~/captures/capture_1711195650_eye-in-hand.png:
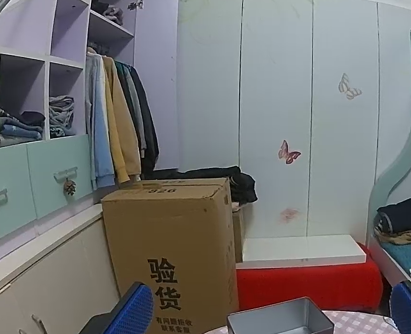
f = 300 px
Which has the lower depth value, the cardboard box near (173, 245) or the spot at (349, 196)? The cardboard box near (173, 245).
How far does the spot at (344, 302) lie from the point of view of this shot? 1.29 meters.
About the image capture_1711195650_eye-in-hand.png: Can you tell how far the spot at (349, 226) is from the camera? 1.59 meters.
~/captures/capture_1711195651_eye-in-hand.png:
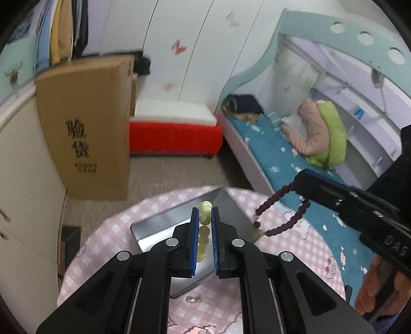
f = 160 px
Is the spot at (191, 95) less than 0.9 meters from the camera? No.
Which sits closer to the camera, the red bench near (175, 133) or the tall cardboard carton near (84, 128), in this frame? The tall cardboard carton.
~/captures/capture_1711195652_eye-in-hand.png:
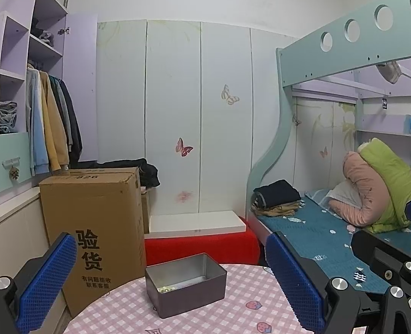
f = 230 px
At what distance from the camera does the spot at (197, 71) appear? 1.62 meters.
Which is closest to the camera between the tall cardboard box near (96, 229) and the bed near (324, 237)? The tall cardboard box.
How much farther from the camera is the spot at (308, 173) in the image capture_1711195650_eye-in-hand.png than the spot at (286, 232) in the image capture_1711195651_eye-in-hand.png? 1.31 meters.
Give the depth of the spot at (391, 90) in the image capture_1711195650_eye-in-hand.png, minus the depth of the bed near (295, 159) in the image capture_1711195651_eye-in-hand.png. 0.28 meters.
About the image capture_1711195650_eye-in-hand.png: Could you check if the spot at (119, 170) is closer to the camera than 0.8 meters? No.
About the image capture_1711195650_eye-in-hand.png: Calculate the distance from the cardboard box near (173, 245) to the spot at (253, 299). 0.64 meters.
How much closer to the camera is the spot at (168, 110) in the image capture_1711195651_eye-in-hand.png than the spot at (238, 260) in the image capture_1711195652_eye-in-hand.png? 0.36 meters.
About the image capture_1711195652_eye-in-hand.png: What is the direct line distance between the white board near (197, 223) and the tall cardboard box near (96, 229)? 0.77 meters.
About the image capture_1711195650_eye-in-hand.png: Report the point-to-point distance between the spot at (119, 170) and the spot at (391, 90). 1.51 meters.
